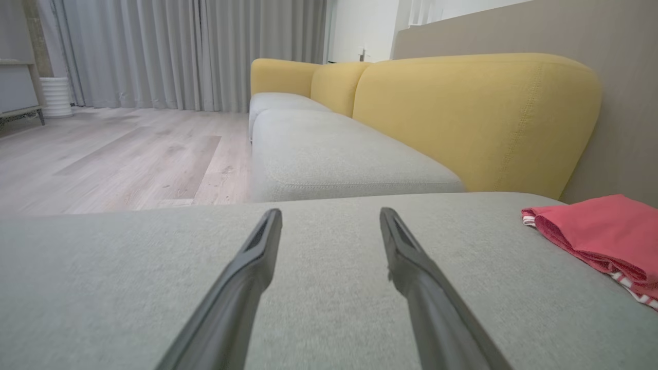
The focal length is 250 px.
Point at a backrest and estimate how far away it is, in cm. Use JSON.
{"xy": [494, 112], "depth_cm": 64.8}
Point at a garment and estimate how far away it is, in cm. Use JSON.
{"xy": [602, 227], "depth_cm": 30.0}
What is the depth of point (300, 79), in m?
2.490
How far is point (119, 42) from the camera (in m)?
2.660
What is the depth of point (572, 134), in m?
0.633
